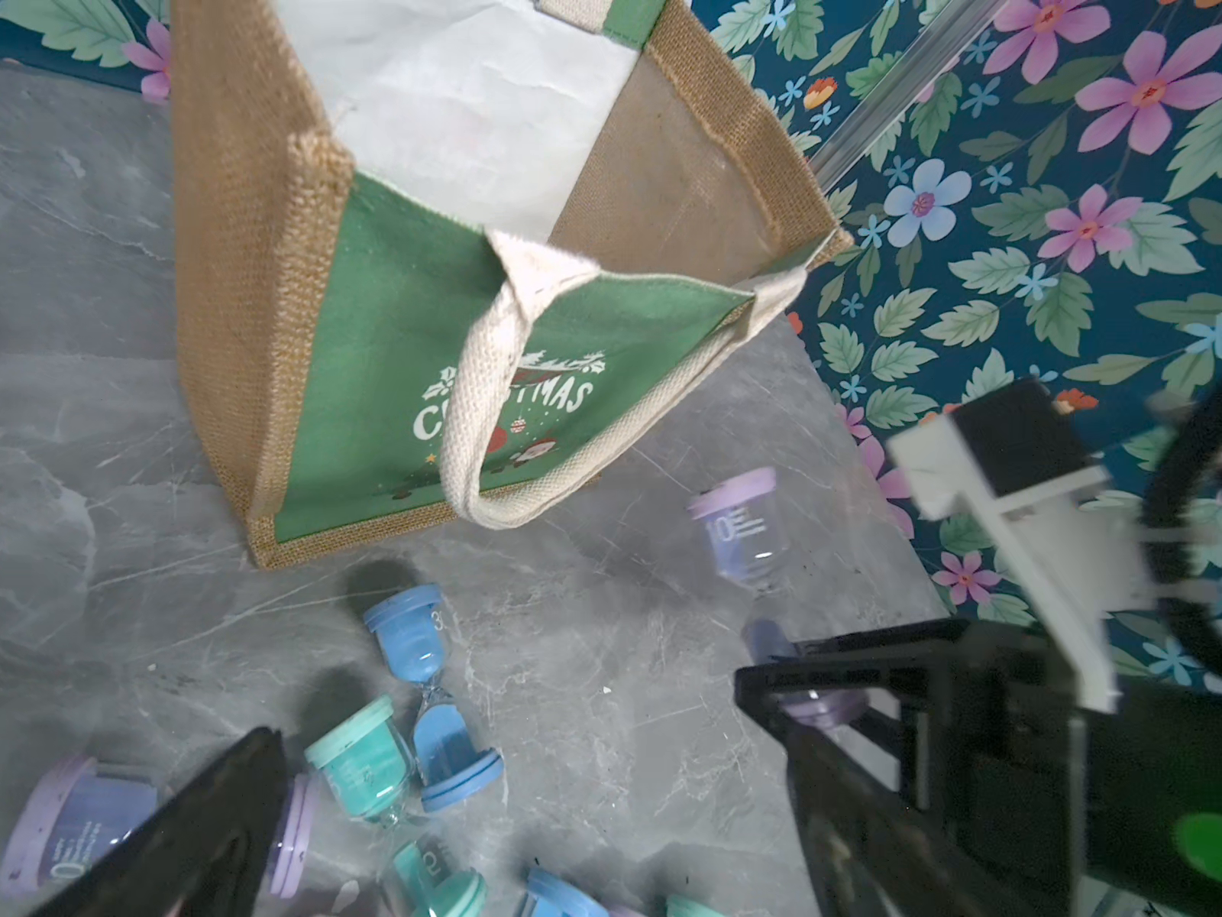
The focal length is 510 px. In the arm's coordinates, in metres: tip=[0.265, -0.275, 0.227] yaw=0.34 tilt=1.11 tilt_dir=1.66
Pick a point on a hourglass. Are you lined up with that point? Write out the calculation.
Hourglass: pixel (740, 523)
Where the gripper would land, going straight down: (364, 794)
Error right in the image ≈ 0.115 m
Error up in the image ≈ 0.090 m
Image right, in the arm's axes = (cos(yaw), sin(yaw)) = (cos(0.34), sin(0.34)) = (0.943, 0.333)
Image up, in the arm's axes = (-sin(yaw), cos(yaw)) = (-0.333, 0.943)
Move = error right · image right + error up · image up = 0.115 · (0.943, 0.333) + 0.090 · (-0.333, 0.943) = (0.078, 0.123) m
Goal = tip + move = (0.265, -0.275) + (0.078, 0.123) = (0.343, -0.152) m
Distance to move = √(0.078² + 0.123²) = 0.146 m
Lined up (within 0.02 m)? 0.146 ≥ 0.02, so no
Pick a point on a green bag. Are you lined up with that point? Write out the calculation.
Green bag: pixel (391, 318)
Where the gripper would land, going straight down: (364, 794)
Error right in the image ≈ -0.042 m, after correcting for the viewing angle (in raw pixels, the point is right of the landing spot)
Error up in the image ≈ 0.117 m
Image right, in the arm's axes = (cos(yaw), sin(yaw)) = (cos(0.34), sin(0.34)) = (0.943, 0.333)
Image up, in the arm's axes = (-sin(yaw), cos(yaw)) = (-0.333, 0.943)
Move = error right · image right + error up · image up = -0.042 · (0.943, 0.333) + 0.117 · (-0.333, 0.943) = (-0.079, 0.096) m
Goal = tip + move = (0.265, -0.275) + (-0.079, 0.096) = (0.186, -0.179) m
Distance to move = √((-0.079)² + 0.096²) = 0.124 m
Lined up (within 0.02 m)? 0.124 ≥ 0.02, so no
